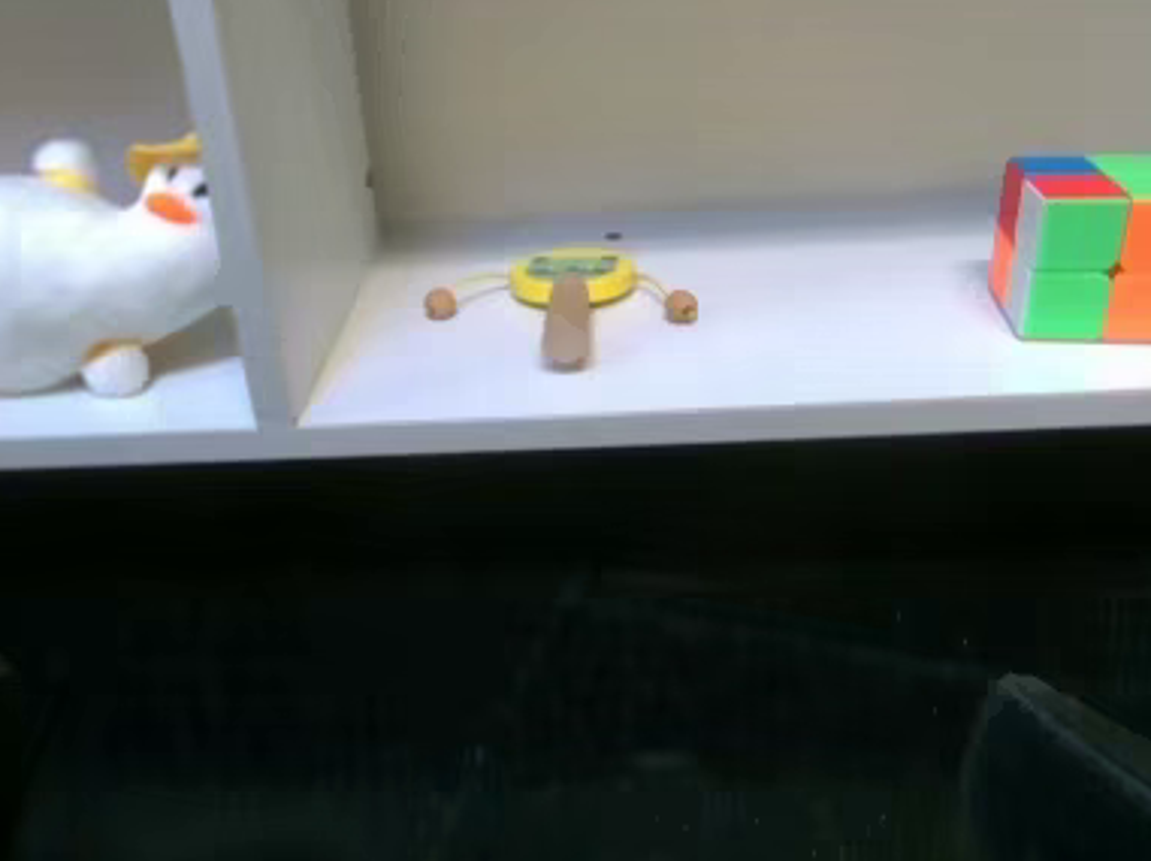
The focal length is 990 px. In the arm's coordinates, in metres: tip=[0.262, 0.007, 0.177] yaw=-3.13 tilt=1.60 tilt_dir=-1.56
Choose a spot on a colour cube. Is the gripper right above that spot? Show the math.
Colour cube: pixel (1107, 252)
Going straight down, the gripper lands: below the image
Offset right in the image: about 0.183 m
Offset up in the image: about 0.226 m
Image right, in the arm's axes = (cos(yaw), sin(yaw)) = (cos(-3.13), sin(-3.13)) = (-1.000, -0.012)
Image up, in the arm's axes = (-sin(yaw), cos(yaw)) = (0.012, -1.000)
Move = offset right * image right + offset up * image up = 0.183 * (-1.000, -0.012) + 0.226 * (0.012, -1.000) = (-0.180, -0.228) m
Target = tip + move = (0.262, 0.007) + (-0.180, -0.228) = (0.082, -0.221) m
Distance to move = sqrt((-0.180)^2 + (-0.228)^2) = 0.290 m
Lined up (within 0.02 m)? 0.290 >= 0.02, so no
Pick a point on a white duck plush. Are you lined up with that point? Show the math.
White duck plush: pixel (55, 279)
Going straight down, the gripper lands: below the image
Offset right in the image: about -0.159 m
Offset up in the image: about 0.233 m
Image right, in the arm's axes = (cos(yaw), sin(yaw)) = (cos(-3.13), sin(-3.13)) = (-1.000, -0.012)
Image up, in the arm's axes = (-sin(yaw), cos(yaw)) = (0.012, -1.000)
Move = offset right * image right + offset up * image up = -0.159 * (-1.000, -0.012) + 0.233 * (0.012, -1.000) = (0.162, -0.231) m
Target = tip + move = (0.262, 0.007) + (0.162, -0.231) = (0.424, -0.224) m
Distance to move = sqrt(0.162^2 + (-0.231)^2) = 0.282 m
Lined up (within 0.02 m)? 0.282 >= 0.02, so no
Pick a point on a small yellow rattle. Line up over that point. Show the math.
Small yellow rattle: pixel (566, 303)
Going straight down, the gripper lands: below the image
Offset right in the image: about 0.011 m
Offset up in the image: about 0.266 m
Image right, in the arm's axes = (cos(yaw), sin(yaw)) = (cos(-3.13), sin(-3.13)) = (-1.000, -0.012)
Image up, in the arm's axes = (-sin(yaw), cos(yaw)) = (0.012, -1.000)
Move = offset right * image right + offset up * image up = 0.011 * (-1.000, -0.012) + 0.266 * (0.012, -1.000) = (-0.008, -0.266) m
Target = tip + move = (0.262, 0.007) + (-0.008, -0.266) = (0.254, -0.259) m
Distance to move = sqrt((-0.008)^2 + (-0.266)^2) = 0.266 m
Lined up before the move (within 0.02 m)? 0.266 >= 0.02, so no
